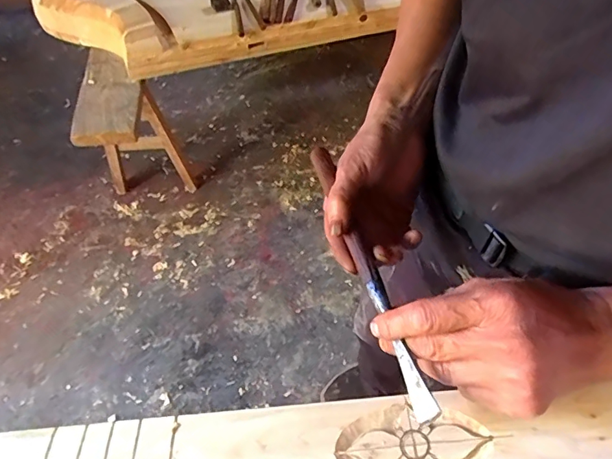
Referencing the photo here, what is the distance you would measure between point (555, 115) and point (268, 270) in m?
1.340

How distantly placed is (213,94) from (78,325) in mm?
1239

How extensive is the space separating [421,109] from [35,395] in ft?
4.475

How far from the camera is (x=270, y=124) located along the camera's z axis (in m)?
2.063

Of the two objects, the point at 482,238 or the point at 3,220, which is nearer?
the point at 482,238

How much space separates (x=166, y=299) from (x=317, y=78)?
132.3 centimetres

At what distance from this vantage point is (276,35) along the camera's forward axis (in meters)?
1.435

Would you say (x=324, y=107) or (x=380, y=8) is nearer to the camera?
(x=380, y=8)

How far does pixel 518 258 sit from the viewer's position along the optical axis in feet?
1.128

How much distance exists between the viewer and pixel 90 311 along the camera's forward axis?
4.872ft

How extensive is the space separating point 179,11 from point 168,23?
0.220 feet

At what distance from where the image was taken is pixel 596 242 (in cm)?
27.8

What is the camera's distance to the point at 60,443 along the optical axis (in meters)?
0.332

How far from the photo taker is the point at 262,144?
1.988 metres

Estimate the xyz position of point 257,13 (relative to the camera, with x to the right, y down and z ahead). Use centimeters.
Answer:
(-15.7, -70.2, 149.6)

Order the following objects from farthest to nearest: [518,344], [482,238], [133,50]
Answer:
[133,50] > [482,238] > [518,344]

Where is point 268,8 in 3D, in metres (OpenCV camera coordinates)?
(-0.119, -0.717, 1.495)

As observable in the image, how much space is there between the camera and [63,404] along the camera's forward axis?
51.64 inches

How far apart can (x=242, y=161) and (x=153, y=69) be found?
0.612m

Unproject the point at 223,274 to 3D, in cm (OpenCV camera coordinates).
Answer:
(-27.1, 15.1, 154.7)

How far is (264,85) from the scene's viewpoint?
2.262 meters

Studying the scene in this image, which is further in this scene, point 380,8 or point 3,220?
point 3,220

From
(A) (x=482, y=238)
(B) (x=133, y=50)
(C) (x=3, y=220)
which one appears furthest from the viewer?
(C) (x=3, y=220)
